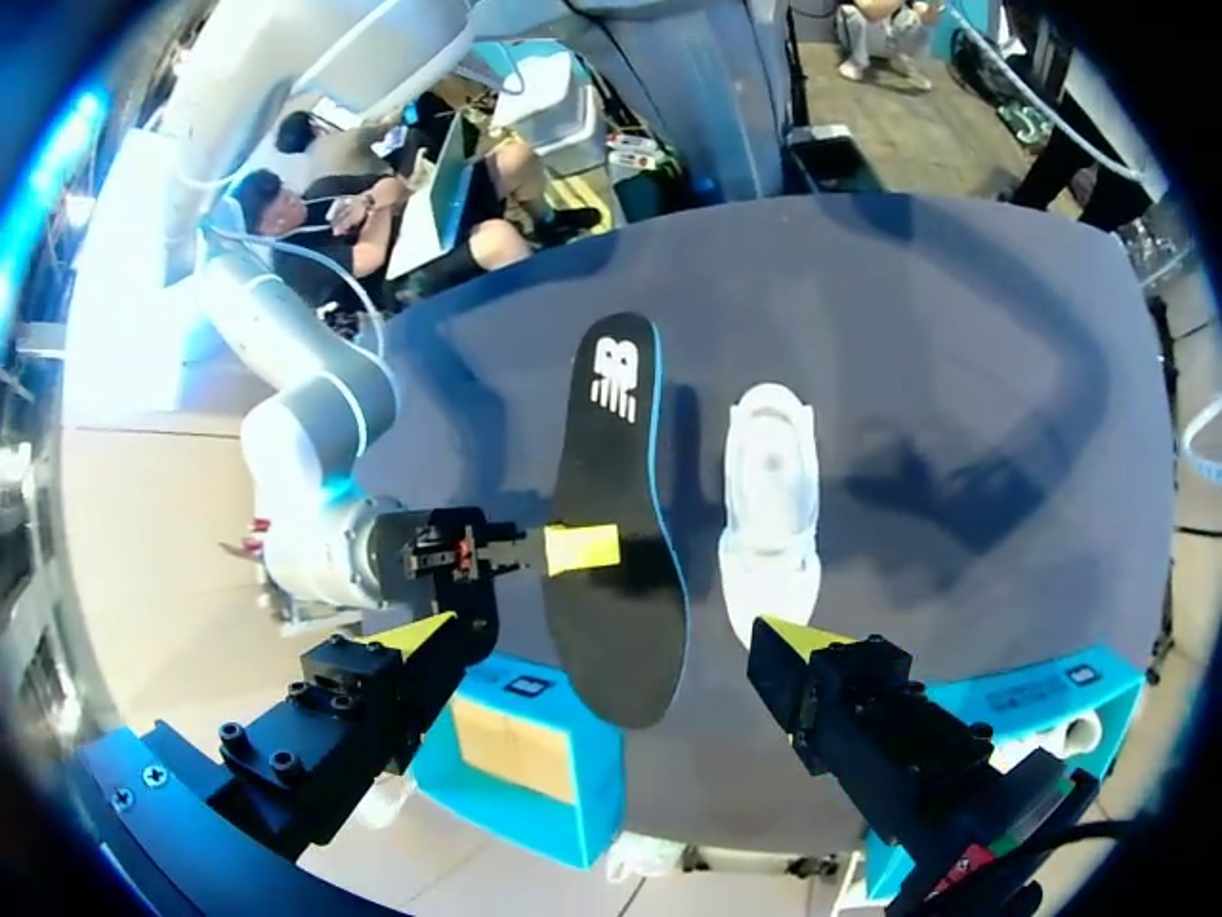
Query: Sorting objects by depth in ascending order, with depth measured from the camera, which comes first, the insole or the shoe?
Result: the insole
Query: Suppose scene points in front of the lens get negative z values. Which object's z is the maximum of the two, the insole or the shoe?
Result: the insole
